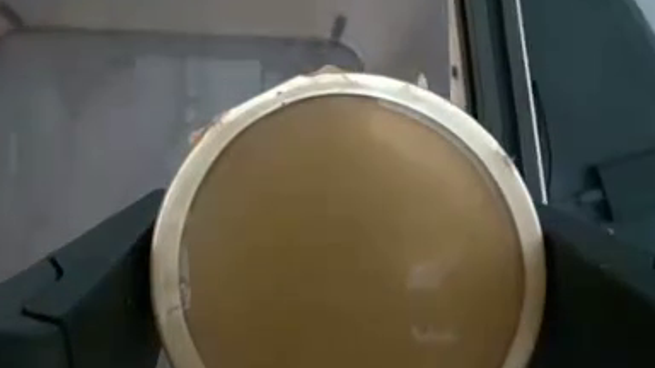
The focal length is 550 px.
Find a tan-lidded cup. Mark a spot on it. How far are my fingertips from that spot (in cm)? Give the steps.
Where the fingertips would meet: pixel (329, 210), depth ≈ 10.9 cm
Tan-lidded cup: pixel (350, 264), depth ≈ 7.9 cm
Forward = object depth - fingertip depth = 7.9 - 10.9 = -3.0 cm
Right of the fingertips ≈ 0.0 cm
Down from the fingertips ≈ 0.3 cm
Distance = sqrt(forward^2 + right^2 + down^2) = sqrt((-3.0)^2 + 0.0^2 + 0.3^2) = 3.0 cm
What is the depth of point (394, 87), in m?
0.082
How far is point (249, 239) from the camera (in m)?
0.079
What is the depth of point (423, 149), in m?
0.081
